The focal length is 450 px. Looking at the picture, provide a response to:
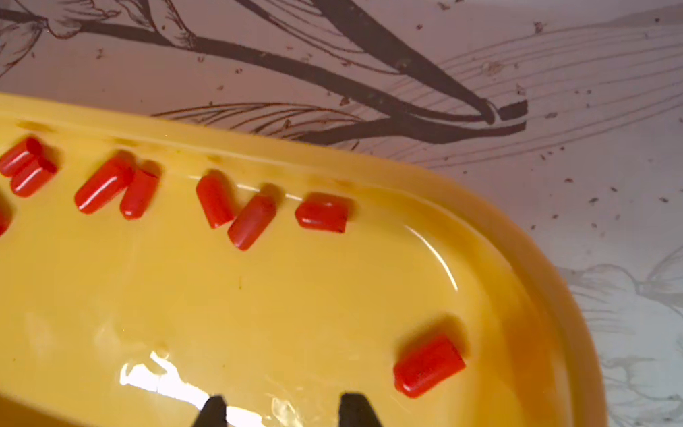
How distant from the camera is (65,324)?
0.179 m

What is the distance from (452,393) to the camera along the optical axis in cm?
16.7

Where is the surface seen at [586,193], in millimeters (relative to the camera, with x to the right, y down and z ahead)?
(78, -7, 159)

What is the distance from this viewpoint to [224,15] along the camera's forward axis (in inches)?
6.44

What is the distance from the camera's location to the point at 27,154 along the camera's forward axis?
164 millimetres

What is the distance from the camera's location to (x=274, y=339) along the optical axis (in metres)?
0.171

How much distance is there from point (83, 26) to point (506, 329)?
188mm

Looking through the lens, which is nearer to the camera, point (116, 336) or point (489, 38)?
point (489, 38)

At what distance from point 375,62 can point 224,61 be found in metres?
0.057

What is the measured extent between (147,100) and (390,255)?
0.358 ft

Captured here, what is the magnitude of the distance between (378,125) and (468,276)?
5.6cm

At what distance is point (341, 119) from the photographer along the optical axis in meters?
0.164

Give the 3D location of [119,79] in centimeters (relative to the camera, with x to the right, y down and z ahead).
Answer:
(-9.1, -5.1, 17.0)

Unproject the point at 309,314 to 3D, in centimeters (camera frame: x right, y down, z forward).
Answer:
(-1.3, 3.3, 16.9)

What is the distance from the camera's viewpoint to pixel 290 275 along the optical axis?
16.8 cm

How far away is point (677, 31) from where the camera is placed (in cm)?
15.2

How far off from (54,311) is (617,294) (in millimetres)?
207

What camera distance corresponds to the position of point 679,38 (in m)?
0.152
